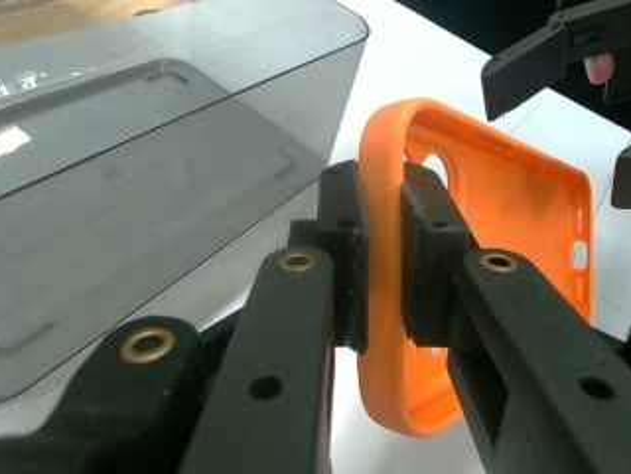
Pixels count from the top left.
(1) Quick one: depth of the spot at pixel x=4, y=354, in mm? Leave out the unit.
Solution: 154
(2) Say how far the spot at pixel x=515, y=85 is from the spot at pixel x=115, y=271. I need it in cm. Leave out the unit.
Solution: 18.2
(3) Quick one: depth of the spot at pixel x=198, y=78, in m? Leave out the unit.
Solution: 0.330
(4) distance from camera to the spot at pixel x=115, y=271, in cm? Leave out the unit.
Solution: 17.3
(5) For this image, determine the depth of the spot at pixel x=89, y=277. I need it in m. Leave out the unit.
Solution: 0.163
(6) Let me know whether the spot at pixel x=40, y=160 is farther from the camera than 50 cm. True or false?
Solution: False
